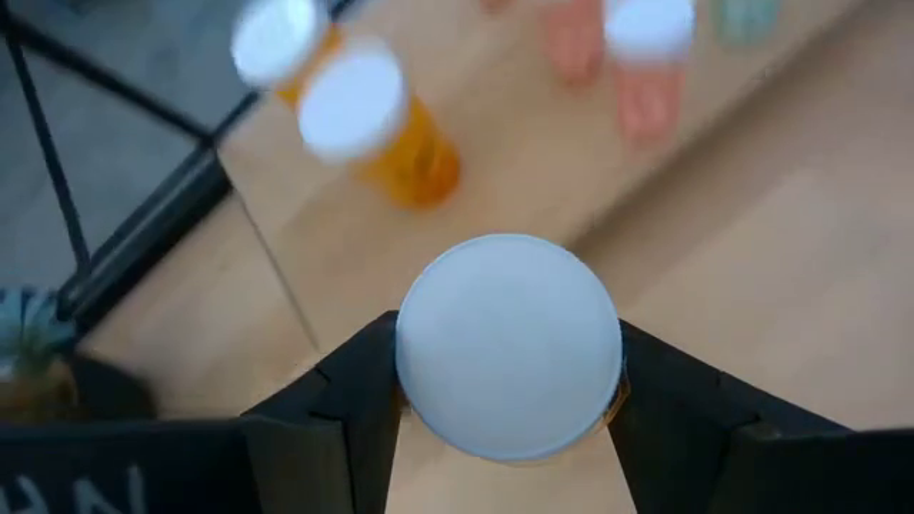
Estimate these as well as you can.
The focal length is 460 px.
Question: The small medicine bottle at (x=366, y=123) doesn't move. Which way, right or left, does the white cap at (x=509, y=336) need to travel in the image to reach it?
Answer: left

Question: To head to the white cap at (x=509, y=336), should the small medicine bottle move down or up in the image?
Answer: down

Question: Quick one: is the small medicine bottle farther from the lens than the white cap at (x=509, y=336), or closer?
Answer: farther

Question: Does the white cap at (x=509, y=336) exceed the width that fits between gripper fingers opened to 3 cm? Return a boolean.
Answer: true

